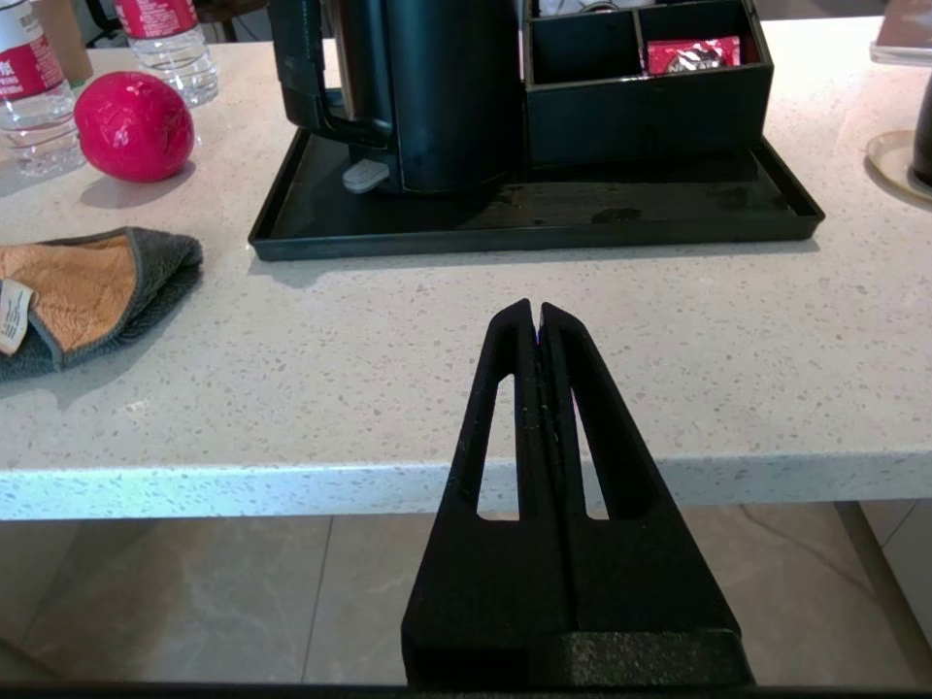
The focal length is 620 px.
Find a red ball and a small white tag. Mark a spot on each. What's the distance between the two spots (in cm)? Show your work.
Red ball: at (133, 117), depth ≈ 43.5 cm
Small white tag: at (3, 338), depth ≈ 32.0 cm
Gap across the image ≈ 16.0 cm
Depth gap = 43.5 − 32.0 = 11.5 cm
Straight-line distance = √(gap across the image² + depth gap²) = √(16.0² + 11.5²) = 19.7 cm
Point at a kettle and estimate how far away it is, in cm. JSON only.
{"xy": [426, 115], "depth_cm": 40.7}
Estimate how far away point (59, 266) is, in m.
0.34
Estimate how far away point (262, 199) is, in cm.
46.0
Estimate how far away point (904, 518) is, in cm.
101.3
